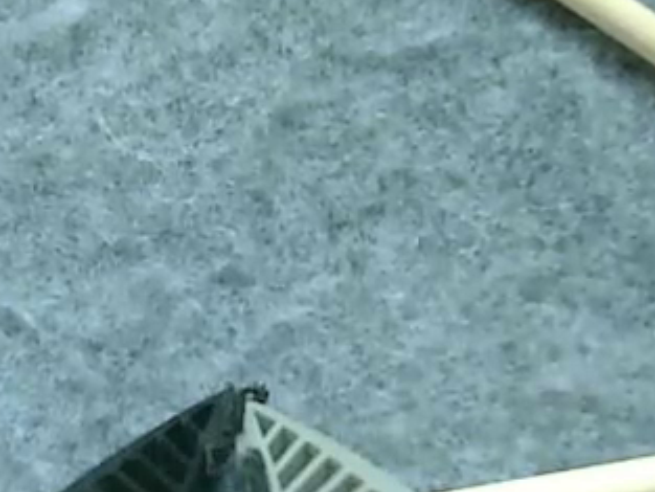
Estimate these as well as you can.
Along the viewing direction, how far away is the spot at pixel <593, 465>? 12.9 centimetres
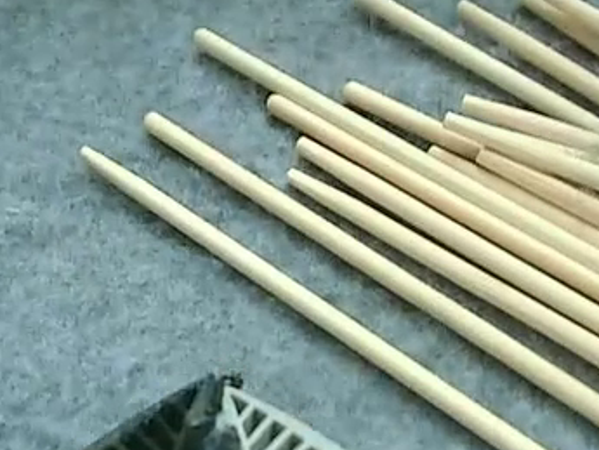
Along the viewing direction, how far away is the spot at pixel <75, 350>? 18.4 centimetres
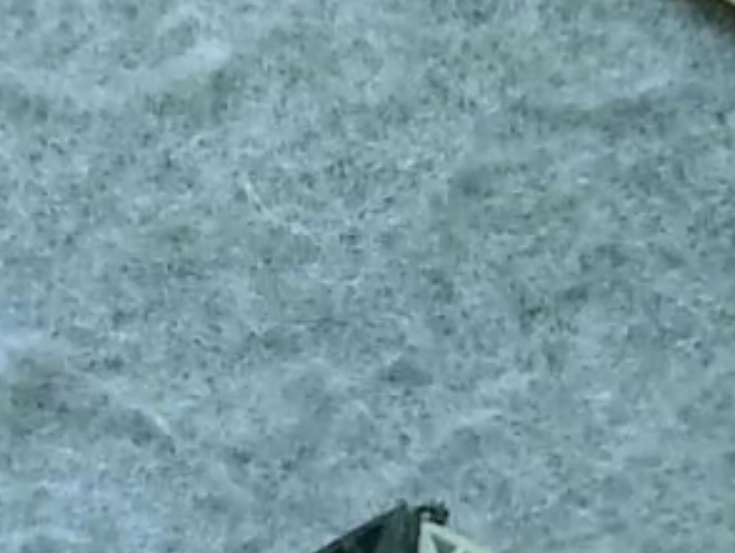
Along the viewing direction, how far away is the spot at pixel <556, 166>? 13.6 centimetres
